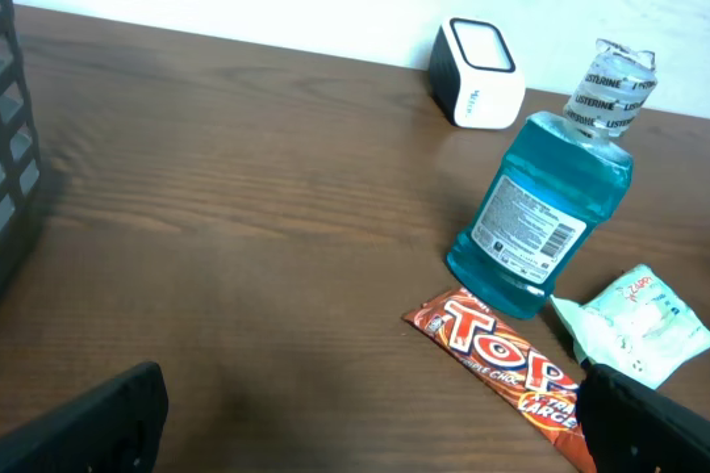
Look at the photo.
claw tip to the bottle near column 560, row 183 distance - 19.3 cm.
end effector lateral offset to the mint-green plastic wipes packet near column 639, row 333 - 18.4 cm right.
the red candy bar near column 452, row 319 fingertip range - 18.6 cm.
the mint-green plastic wipes packet near column 639, row 333 offset from the jaw tips along pointing direction - 16.0 cm.
